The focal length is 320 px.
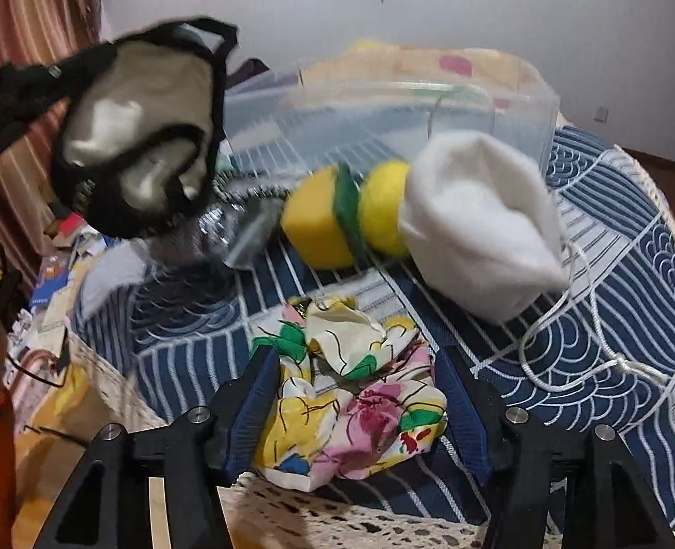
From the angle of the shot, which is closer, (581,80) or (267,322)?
(267,322)

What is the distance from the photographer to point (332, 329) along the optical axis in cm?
11.3

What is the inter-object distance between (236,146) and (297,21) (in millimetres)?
1527

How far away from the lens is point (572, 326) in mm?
105

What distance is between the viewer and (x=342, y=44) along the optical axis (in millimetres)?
1276

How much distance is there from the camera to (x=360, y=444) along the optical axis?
80mm

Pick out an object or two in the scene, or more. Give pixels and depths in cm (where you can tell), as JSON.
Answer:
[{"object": "box", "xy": [524, 104], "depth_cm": 12.6}, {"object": "pouch", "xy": [138, 129]}, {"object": "floral cloth", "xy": [354, 398], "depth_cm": 9.5}, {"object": "crumpled clear plastic bag", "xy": [230, 232]}, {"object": "yellow ball", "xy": [382, 214], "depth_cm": 12.3}, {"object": "white drawstring bag", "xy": [477, 222], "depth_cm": 8.4}]

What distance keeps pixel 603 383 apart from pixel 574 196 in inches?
5.14

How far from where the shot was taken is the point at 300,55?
1.361 meters

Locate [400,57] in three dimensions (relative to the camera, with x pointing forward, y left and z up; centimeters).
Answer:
(65.7, -15.0, 54.6)

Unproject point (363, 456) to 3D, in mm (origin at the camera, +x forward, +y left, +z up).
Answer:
(80, -7, -52)

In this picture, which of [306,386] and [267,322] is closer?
[306,386]

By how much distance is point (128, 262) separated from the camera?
0.195 meters

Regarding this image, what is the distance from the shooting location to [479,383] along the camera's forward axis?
8.2 cm

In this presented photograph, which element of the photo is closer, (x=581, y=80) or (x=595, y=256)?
(x=595, y=256)

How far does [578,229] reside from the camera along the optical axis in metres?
0.141

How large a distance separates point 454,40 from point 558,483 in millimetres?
1642

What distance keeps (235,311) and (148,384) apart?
0.056 meters
